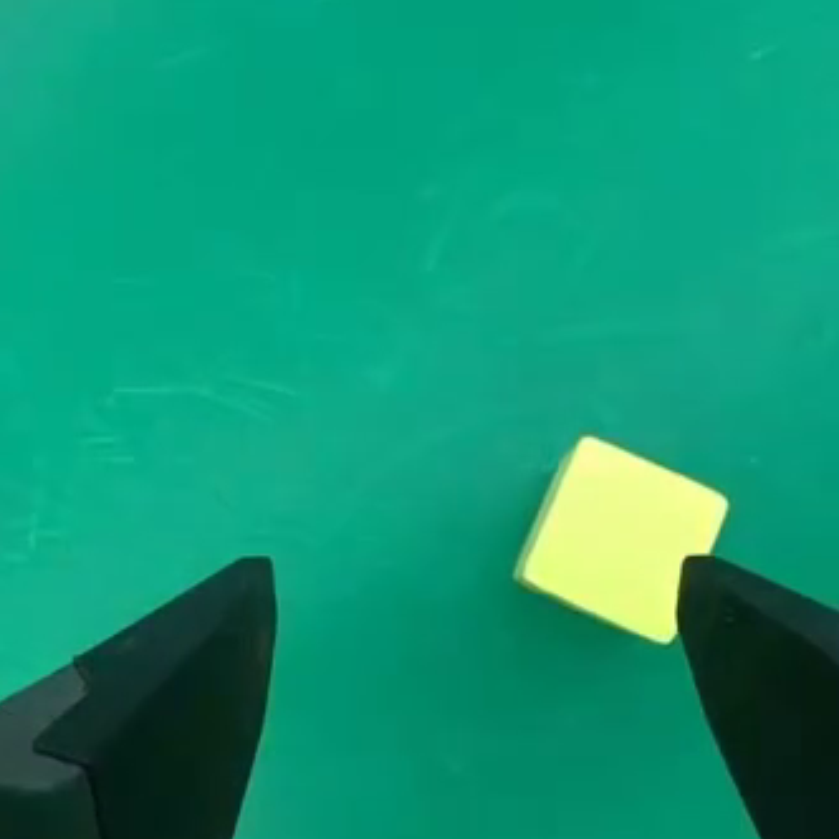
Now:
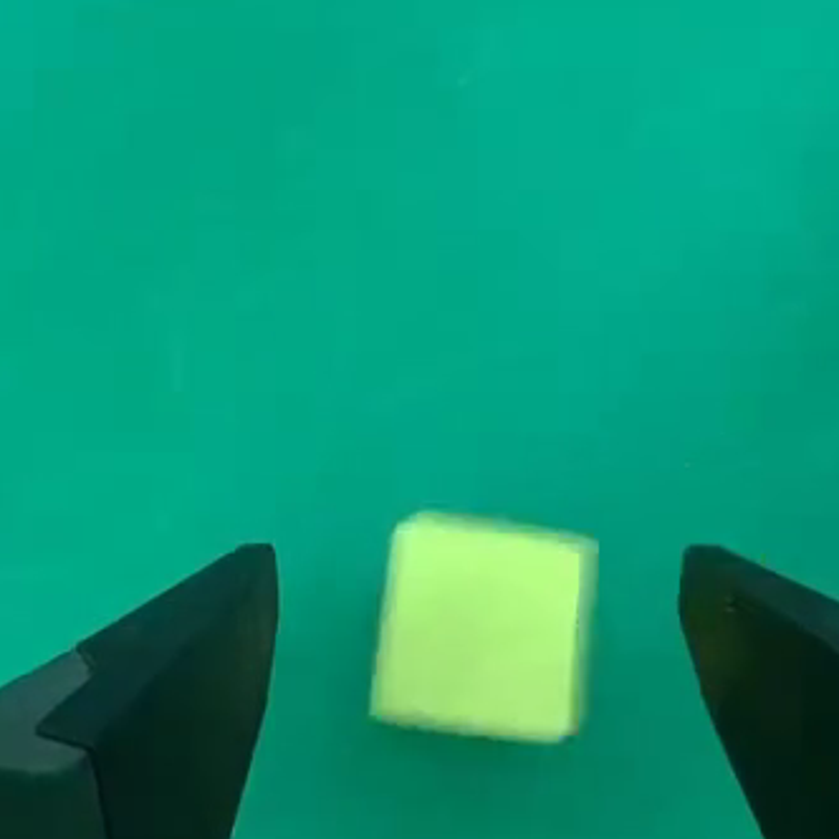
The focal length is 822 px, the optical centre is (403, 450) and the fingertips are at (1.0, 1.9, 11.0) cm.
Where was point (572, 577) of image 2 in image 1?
[703, 522]
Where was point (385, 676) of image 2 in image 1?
[530, 555]
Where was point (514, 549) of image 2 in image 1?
[661, 487]
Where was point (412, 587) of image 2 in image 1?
[569, 491]
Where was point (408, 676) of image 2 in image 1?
[549, 559]
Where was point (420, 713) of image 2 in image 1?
[554, 593]
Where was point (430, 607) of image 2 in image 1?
[579, 513]
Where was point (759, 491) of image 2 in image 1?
out of view
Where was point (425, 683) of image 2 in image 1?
[562, 569]
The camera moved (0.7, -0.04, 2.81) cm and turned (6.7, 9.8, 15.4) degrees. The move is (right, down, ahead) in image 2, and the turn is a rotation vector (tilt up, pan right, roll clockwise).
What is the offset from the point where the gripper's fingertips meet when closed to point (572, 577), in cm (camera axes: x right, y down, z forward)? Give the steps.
Same point in image 1: (703, 522)
Lens distortion: small
With the camera's turn undone = (703, 522) rotated by (-6.7, -9.8, -15.4) degrees = (576, 552)
Parallax in y = 552 - 577 = -25 px
Pixels from centre = 552 - 450 = 102 px
Depth = (focal length × move down - pixels from centre × move ahead) / parallax = (822 × (-0.04) - 102 × 2.81) / (-25) = (-32.88 - 286.62) / (-25) = -319.5 / (-25) = 12.8 cm
Right of the camera = (x - centre x) × depth / focal length = (572 - 403) × 12.8 / 822 = 2.6 cm
Down from the camera = (y - centre y) × depth / focal length = (577 - 450) × 12.8 / 822 = 2.0 cm
From the fingertips = (right, down, depth) - fingertips = (2.6, 2.0, 12.8) - (1.0, 1.9, 11.0) = (1.6, 0.1, 1.8) cm
Between the fingers? no
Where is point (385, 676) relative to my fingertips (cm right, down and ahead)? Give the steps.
Same point in image 1: (530, 555)
Lens distortion: small
With the camera's turn undone = (530, 555) rotated by (-6.7, -9.8, -15.4) degrees = (427, 632)
Parallax in y = 632 - 676 = -44 px
Pixels from centre = 632 - 450 = 182 px
Depth = (focal length × move down - pixels from centre × move ahead) / parallax = (822 × (-0.04) - 182 × 2.81) / (-44) = (-32.88 - 511.42) / (-44) = -544.3 / (-44) = 12.4 cm
Right of the camera = (x - centre x) × depth / focal length = (385 - 403) × 12.4 / 822 = -0.3 cm
Down from the camera = (y - centre y) × depth / focal length = (676 - 450) × 12.4 / 822 = 3.4 cm
From the fingertips = (right, down, depth) - fingertips = (-0.3, 3.4, 12.4) - (1.0, 1.9, 11.0) = (-1.3, 1.5, 1.4) cm
Between the fingers? no
